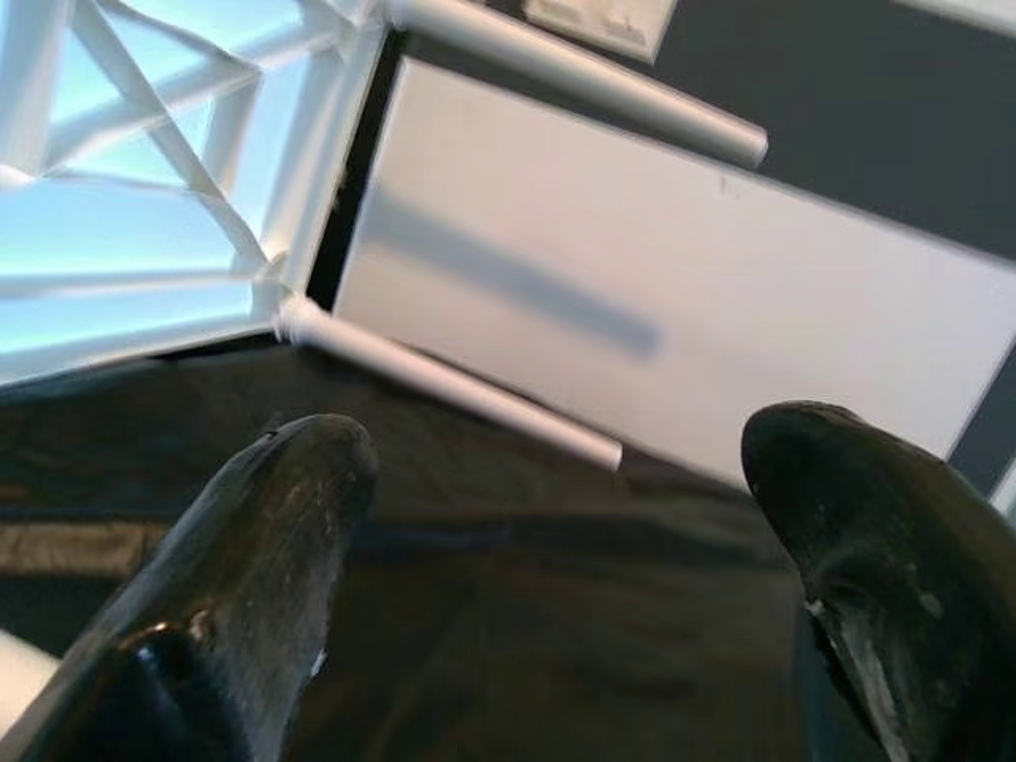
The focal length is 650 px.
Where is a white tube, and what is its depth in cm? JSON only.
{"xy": [305, 324], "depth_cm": 64.2}
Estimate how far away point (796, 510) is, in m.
0.087
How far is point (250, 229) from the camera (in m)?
0.546
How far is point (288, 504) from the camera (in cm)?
7.1
